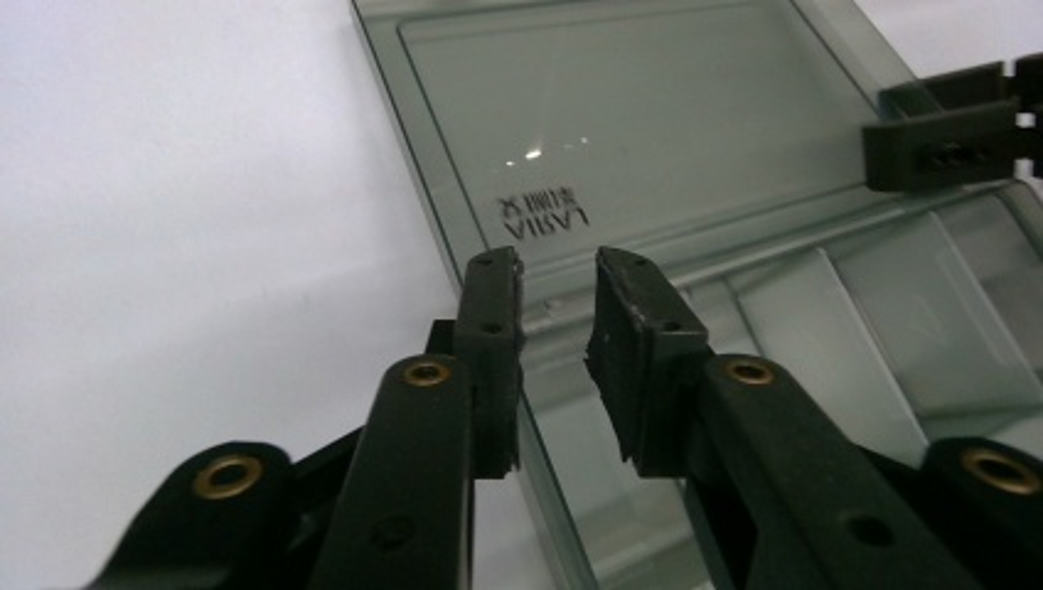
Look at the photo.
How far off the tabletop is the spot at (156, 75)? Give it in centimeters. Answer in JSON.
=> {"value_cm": 0.0}
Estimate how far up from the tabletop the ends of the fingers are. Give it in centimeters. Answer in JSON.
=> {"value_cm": 6.0}
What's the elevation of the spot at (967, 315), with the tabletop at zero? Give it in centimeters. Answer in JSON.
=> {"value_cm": 3.7}
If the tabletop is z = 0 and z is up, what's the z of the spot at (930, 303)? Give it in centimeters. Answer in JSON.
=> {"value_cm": 2.8}
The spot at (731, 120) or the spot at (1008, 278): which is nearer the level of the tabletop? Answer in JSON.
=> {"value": "spot at (731, 120)"}
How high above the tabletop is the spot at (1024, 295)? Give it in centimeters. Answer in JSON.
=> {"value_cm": 2.8}
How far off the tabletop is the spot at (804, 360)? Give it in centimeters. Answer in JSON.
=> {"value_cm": 1.9}
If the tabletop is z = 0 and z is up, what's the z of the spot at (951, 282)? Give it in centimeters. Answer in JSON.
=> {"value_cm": 3.7}
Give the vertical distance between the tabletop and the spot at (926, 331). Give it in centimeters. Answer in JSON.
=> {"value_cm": 2.3}
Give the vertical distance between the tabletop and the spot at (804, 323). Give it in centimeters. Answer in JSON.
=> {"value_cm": 2.6}
